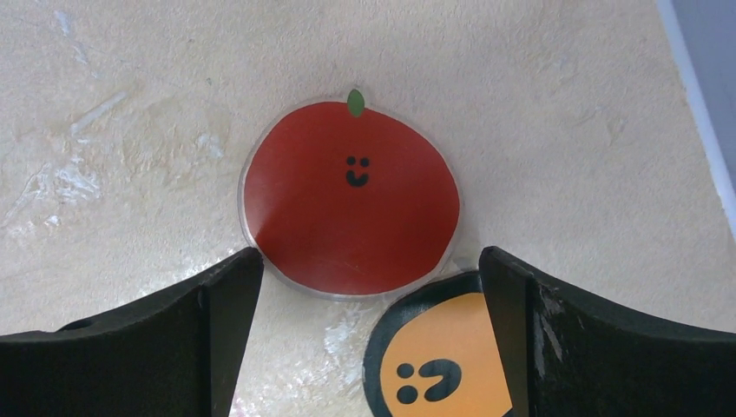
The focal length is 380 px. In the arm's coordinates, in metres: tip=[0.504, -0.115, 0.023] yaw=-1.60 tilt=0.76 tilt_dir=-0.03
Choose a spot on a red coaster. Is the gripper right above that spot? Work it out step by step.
Red coaster: pixel (351, 213)
Where the gripper would land: (371, 253)
Error right in the image ≈ -0.007 m
Error up in the image ≈ 0.016 m
Image right, in the arm's axes = (cos(yaw), sin(yaw)) = (cos(-1.60), sin(-1.60)) = (-0.029, -1.000)
Image up, in the arm's axes = (-sin(yaw), cos(yaw)) = (1.000, -0.029)
Move = error right · image right + error up · image up = -0.007 · (-0.029, -1.000) + 0.016 · (1.000, -0.029) = (0.016, 0.007) m
New position = tip + move = (0.504, -0.115) + (0.016, 0.007) = (0.520, -0.108) m
Length of the move = √(0.016² + 0.007²) = 0.017 m
Lined up (within 0.02 m)? 0.017 < 0.02, so yes
